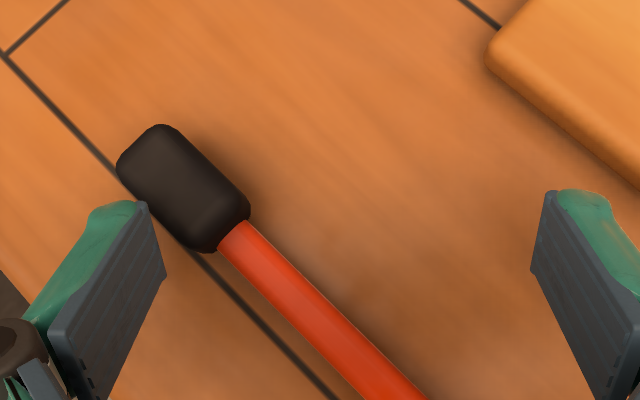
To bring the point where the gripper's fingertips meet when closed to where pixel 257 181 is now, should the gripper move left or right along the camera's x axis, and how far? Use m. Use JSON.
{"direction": "left", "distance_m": 0.026}

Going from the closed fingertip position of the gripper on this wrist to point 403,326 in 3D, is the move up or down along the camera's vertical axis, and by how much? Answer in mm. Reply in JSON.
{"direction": "down", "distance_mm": 29}

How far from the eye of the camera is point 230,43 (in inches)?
7.01

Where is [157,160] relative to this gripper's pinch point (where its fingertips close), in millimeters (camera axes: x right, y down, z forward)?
(-51, -19, 10)

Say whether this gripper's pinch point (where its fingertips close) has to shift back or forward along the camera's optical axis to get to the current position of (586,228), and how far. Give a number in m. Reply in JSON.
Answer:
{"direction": "back", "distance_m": 0.025}

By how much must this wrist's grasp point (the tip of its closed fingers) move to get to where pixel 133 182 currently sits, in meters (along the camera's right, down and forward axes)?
(-0.057, -0.013, 0.010)

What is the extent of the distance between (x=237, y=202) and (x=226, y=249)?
0.052ft

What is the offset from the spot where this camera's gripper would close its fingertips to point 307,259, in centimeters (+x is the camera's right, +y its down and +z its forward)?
(-1.0, 1.0, 2.5)

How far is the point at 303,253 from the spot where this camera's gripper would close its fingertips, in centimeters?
2.9

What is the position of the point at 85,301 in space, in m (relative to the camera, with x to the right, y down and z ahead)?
(-0.046, 0.020, 0.103)

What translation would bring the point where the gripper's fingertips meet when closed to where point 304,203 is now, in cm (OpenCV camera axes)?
(-1.1, -0.7, 2.9)

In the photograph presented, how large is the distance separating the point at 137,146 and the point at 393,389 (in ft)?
0.316

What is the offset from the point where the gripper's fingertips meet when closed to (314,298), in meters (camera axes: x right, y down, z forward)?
(-0.007, 0.019, 0.012)

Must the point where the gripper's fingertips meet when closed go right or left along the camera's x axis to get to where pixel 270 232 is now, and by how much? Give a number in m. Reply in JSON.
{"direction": "left", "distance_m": 0.021}

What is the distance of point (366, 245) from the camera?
0.161 meters

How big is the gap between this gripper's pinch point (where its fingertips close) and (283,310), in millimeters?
30

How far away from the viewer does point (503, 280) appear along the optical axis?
15.6 cm

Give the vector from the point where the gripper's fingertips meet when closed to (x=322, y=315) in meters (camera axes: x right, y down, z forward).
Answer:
(-0.005, 0.023, 0.010)

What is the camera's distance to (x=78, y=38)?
0.183 metres
